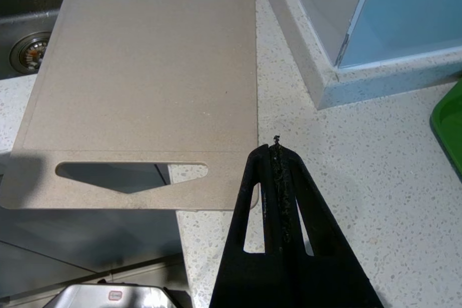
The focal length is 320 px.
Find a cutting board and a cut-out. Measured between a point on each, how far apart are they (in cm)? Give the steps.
Cutting board: pixel (144, 94), depth ≈ 34.8 cm
Cut-out: pixel (129, 177), depth ≈ 32.2 cm
Gap across the image ≈ 9.0 cm
Depth gap = 34.8 - 32.2 = 2.6 cm
Distance = sqrt(gap across the image^2 + depth gap^2) = sqrt(9.0^2 + 2.6^2) = 9.4 cm
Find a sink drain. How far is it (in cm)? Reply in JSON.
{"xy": [29, 49], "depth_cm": 67.4}
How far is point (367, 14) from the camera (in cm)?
26.8
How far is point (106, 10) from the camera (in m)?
0.402
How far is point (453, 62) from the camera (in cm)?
33.9
